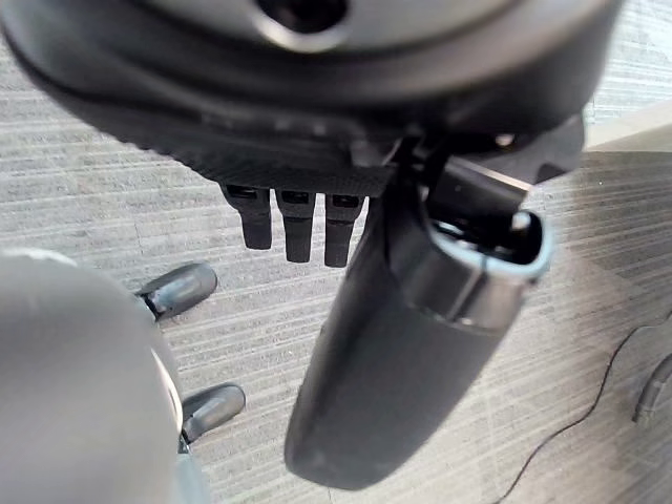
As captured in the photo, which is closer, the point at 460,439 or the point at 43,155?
the point at 43,155

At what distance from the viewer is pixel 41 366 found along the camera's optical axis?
6.54 inches

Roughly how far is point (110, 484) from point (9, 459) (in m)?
0.06

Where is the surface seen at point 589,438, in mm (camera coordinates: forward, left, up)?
(1008, -758, -555)

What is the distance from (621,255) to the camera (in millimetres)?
1047

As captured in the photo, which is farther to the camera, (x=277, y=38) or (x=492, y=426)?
(x=492, y=426)

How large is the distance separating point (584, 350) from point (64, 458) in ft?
4.00

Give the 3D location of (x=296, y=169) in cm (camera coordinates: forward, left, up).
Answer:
(7.1, 1.2, 2.1)

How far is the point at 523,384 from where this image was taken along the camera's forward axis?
90.8 centimetres

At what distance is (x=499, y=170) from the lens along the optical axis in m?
0.05

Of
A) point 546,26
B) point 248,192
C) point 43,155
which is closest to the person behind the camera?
point 546,26

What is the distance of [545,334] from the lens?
3.069 feet

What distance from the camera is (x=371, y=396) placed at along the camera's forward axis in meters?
0.07

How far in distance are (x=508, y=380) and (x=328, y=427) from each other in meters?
0.97

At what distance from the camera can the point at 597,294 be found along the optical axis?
3.318 feet

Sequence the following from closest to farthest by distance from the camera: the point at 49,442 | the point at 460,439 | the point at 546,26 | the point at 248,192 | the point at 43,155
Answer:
1. the point at 546,26
2. the point at 248,192
3. the point at 49,442
4. the point at 43,155
5. the point at 460,439

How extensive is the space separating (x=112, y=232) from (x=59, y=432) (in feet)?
1.62

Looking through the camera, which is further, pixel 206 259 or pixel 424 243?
pixel 206 259

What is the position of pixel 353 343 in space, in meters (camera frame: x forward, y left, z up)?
(0.065, 0.000, -0.016)

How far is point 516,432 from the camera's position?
2.953 ft

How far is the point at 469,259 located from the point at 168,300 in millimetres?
556

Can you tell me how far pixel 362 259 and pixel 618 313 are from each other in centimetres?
133.2

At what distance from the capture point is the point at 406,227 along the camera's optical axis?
0.06 meters
